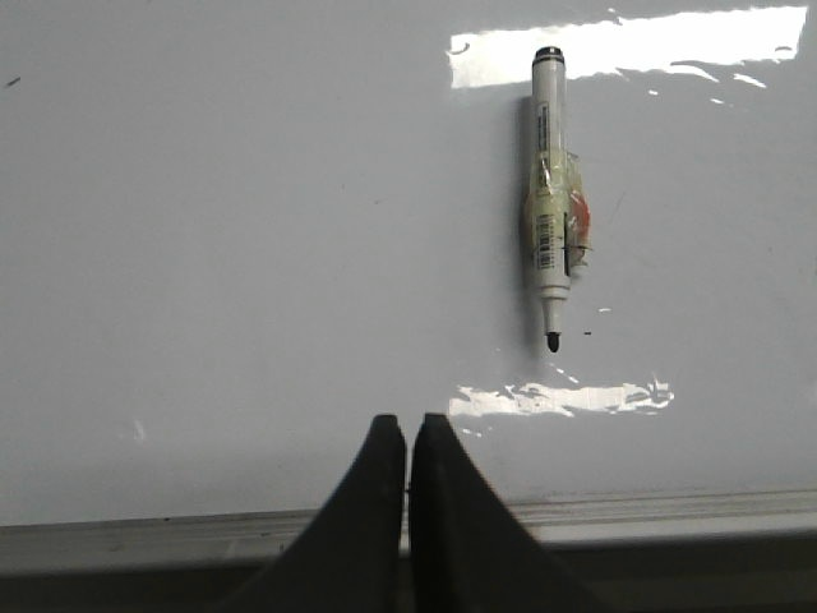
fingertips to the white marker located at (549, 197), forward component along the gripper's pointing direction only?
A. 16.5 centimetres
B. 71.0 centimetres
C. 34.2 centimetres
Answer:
A
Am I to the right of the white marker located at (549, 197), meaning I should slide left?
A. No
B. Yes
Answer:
A
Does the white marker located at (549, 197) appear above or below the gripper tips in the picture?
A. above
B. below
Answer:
A
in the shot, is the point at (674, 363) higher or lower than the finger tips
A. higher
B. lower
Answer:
A
